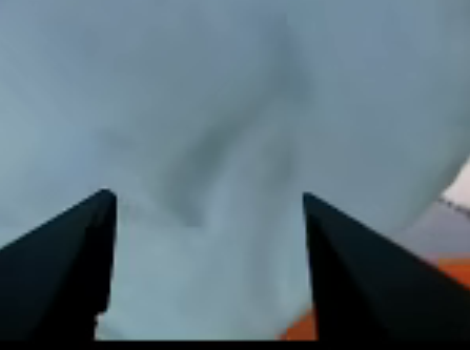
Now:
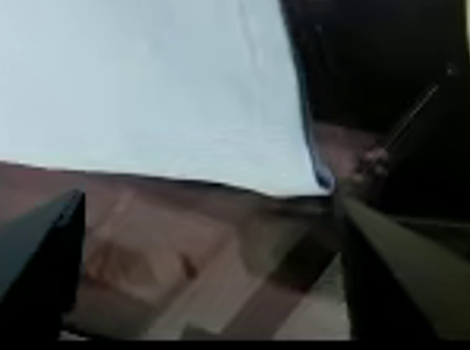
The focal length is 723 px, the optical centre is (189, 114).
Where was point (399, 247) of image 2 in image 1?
on the gripper
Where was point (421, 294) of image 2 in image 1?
on the gripper
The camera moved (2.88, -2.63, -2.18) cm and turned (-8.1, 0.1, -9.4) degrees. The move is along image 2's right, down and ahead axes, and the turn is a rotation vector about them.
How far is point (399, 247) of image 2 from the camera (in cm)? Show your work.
In image 1: it moves with the camera, so can't triangulate
Depth ≈ 13.3 cm
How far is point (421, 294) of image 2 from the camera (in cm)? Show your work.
In image 1: it moves with the camera, so can't triangulate
Depth ≈ 11.7 cm
